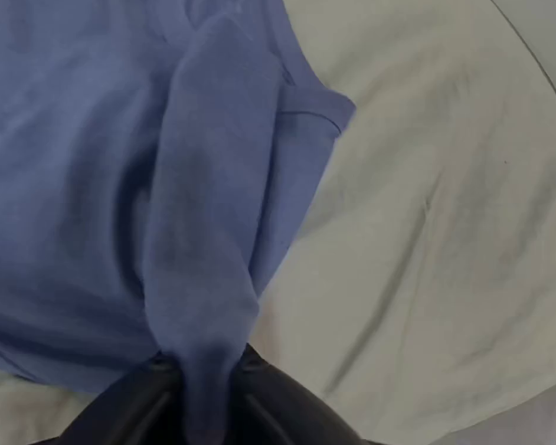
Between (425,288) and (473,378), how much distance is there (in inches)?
1.99

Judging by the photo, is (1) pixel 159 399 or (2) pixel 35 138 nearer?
(1) pixel 159 399

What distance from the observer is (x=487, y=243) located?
0.154 meters

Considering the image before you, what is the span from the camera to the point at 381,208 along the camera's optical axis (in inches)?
5.82

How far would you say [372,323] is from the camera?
5.13 inches

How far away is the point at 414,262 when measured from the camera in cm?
14.2

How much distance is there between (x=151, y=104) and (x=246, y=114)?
1.70 inches

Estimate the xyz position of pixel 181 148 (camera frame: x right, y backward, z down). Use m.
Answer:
(-0.037, -0.124, -0.029)

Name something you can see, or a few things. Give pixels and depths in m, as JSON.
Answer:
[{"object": "shirt", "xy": [18, 93], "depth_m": 0.131}]

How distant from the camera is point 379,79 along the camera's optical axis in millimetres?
179

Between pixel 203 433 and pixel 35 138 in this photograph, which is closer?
pixel 203 433

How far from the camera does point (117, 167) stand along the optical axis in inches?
4.99

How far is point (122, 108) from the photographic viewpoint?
13.5cm

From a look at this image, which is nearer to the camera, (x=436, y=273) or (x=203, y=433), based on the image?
(x=203, y=433)

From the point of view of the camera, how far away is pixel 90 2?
6.31 inches

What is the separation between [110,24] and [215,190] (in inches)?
5.04

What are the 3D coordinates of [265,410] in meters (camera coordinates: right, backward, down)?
(-0.001, -0.070, 0.043)

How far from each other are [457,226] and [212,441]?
0.140 meters
